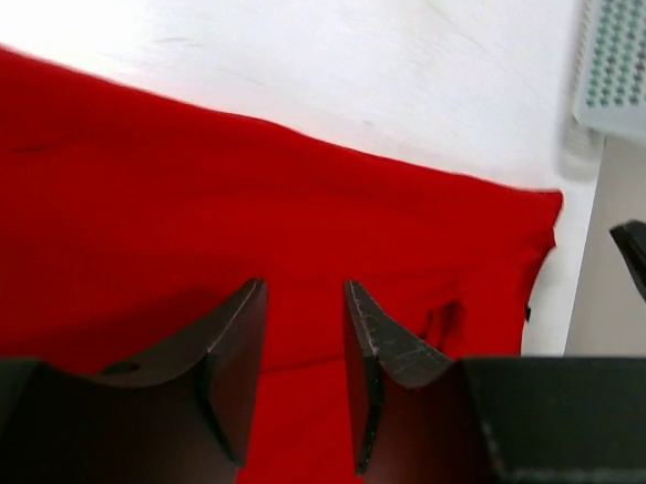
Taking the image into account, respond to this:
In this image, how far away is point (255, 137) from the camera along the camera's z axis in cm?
17.2

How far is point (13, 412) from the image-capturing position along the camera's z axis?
1.29 inches

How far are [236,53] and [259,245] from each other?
77 millimetres

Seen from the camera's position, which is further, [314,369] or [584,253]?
[584,253]

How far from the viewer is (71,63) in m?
0.12

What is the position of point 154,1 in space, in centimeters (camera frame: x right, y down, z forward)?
(-5.4, -7.7, 13.8)

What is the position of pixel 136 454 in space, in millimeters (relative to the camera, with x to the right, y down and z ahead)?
(-23, 27, 54)

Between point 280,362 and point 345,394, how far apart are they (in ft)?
0.20

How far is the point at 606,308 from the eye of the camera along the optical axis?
0.68m

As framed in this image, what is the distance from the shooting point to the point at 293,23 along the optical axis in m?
0.18

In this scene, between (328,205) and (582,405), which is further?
(328,205)

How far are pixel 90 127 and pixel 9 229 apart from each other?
37mm

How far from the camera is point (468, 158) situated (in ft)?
1.05

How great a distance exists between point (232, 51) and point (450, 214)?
199 millimetres

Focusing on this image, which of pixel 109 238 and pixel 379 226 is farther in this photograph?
pixel 379 226

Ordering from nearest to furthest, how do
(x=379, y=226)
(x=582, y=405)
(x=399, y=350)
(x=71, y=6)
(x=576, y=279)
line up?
(x=582, y=405)
(x=399, y=350)
(x=71, y=6)
(x=379, y=226)
(x=576, y=279)

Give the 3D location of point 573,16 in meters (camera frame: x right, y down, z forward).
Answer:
(0.254, -0.229, 0.438)

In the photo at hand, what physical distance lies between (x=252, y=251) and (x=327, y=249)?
4.8 centimetres

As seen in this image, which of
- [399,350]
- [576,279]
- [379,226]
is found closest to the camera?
[399,350]

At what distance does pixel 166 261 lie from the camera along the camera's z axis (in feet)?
0.51

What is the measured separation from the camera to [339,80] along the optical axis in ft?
0.68

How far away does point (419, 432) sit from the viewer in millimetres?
47

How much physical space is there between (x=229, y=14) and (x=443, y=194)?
0.609ft
